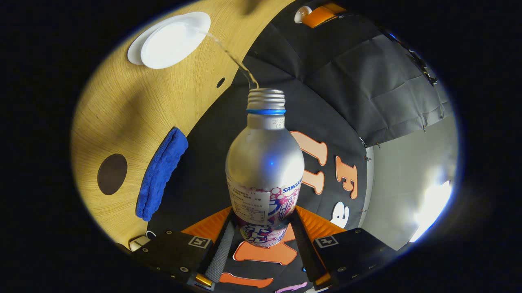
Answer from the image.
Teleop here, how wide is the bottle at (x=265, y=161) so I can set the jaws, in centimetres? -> Around 5.2 centimetres
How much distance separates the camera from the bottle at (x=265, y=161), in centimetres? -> Around 7.4 centimetres
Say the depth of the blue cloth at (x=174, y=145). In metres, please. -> Around 0.297 metres
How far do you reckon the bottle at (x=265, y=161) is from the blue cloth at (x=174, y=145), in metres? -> Around 0.328 metres
